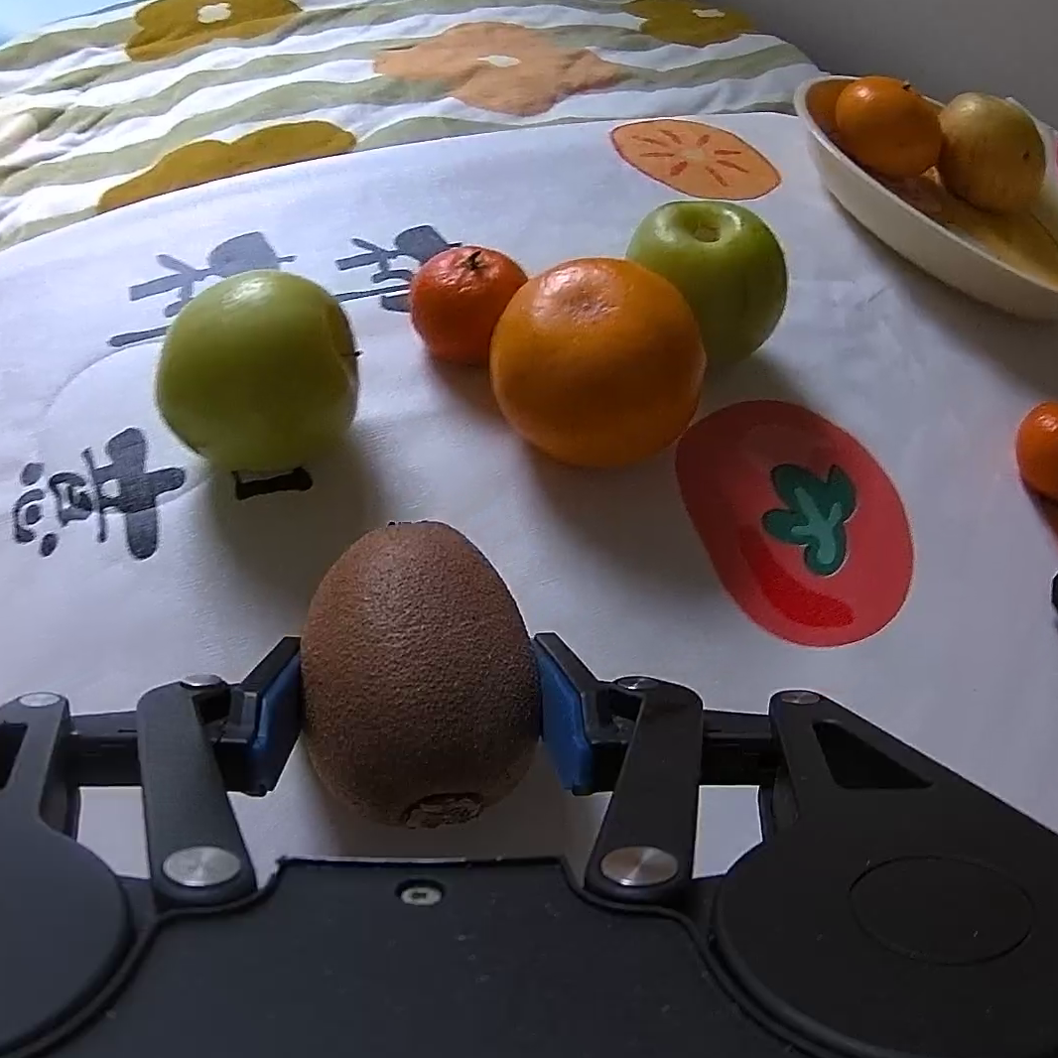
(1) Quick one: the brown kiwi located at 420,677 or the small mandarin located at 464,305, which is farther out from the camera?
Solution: the small mandarin
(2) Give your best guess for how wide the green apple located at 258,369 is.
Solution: 5.5 cm
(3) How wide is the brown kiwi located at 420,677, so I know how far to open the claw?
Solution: 4.3 cm
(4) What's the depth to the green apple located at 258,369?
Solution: 17.5 cm
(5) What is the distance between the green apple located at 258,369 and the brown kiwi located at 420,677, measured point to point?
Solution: 8.9 cm
